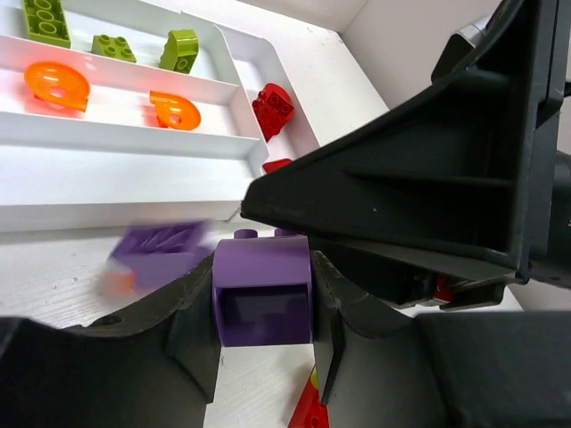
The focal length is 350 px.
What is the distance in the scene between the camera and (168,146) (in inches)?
13.15

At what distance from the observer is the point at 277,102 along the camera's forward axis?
0.407 metres

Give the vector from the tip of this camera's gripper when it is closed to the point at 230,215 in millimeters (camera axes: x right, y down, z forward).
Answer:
(-48, -20, 184)

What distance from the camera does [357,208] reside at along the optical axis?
11.3 cm

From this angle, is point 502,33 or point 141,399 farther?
point 502,33

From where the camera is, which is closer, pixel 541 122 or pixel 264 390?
pixel 541 122

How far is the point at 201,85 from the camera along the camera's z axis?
384 millimetres

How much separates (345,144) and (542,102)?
0.196 ft

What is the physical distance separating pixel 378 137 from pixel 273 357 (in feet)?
0.783

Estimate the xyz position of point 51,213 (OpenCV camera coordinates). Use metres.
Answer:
(-0.160, -0.004, 0.233)

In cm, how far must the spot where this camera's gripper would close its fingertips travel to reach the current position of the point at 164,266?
13.7

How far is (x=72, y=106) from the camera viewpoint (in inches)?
11.46

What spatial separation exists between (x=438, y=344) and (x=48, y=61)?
14.66 inches

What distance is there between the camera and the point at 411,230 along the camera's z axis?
109 mm

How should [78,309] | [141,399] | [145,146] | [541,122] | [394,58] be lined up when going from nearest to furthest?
[141,399], [541,122], [78,309], [145,146], [394,58]

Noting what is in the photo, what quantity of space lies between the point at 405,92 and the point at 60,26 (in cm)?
62.8

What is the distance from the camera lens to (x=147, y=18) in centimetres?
39.9

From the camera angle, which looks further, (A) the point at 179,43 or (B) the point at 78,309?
(A) the point at 179,43

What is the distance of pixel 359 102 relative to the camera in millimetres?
661

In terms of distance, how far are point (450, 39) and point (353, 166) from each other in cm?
13.7

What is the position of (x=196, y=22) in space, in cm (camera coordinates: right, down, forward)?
(-11.1, -24.1, 42.4)

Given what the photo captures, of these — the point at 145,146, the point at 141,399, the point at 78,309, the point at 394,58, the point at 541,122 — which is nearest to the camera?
the point at 141,399

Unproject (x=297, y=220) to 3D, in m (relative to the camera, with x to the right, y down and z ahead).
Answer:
(0.003, 0.001, 0.113)

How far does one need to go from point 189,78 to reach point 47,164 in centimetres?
16.8

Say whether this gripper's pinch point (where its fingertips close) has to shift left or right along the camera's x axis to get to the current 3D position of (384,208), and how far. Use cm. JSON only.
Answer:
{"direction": "right", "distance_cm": 3.7}

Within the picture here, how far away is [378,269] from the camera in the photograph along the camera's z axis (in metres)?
0.193

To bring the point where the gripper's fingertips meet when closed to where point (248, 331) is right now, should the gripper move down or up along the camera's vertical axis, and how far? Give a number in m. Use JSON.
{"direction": "down", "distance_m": 0.022}
